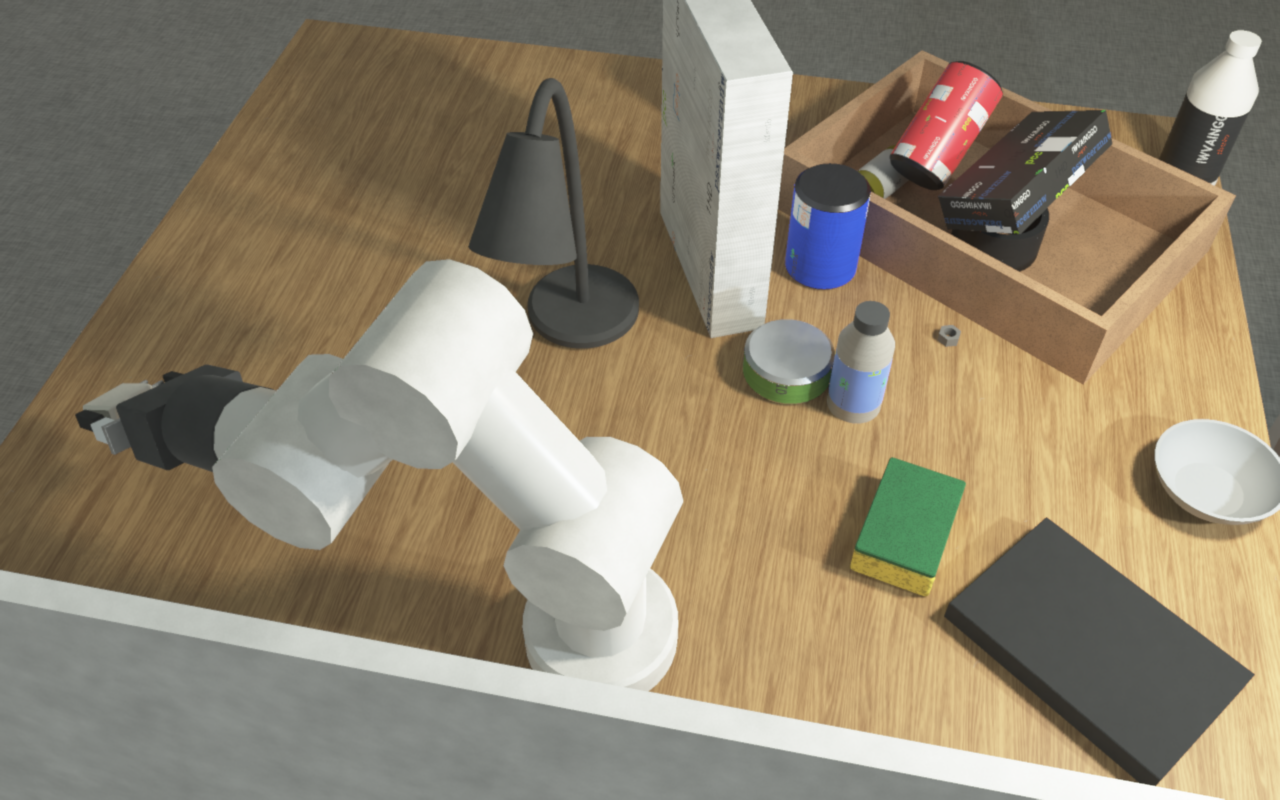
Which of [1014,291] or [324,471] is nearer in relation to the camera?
[324,471]

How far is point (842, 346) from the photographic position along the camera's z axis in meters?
1.026

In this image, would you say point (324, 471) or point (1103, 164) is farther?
point (1103, 164)

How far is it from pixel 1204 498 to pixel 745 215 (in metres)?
0.472

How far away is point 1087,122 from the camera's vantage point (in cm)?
116.9

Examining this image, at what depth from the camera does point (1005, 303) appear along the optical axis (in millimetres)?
1121

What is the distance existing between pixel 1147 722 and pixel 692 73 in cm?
64.3

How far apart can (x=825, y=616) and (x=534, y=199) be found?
40.7 cm

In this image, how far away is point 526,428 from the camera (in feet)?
2.461

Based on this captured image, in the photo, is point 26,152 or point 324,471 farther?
point 26,152

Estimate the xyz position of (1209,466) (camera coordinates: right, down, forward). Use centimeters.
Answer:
(51.0, 6.0, 104.1)

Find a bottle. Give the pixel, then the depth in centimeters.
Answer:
(1214,110), 120.9 centimeters

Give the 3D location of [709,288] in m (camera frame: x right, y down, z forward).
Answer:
(0.067, -0.107, 1.116)

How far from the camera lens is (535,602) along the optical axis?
2.698 ft

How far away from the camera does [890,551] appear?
0.947 metres

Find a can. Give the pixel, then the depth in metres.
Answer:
(946, 125), 1.197 metres

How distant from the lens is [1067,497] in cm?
102.4

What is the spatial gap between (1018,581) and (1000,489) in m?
0.112

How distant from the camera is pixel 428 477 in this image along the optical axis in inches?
40.96
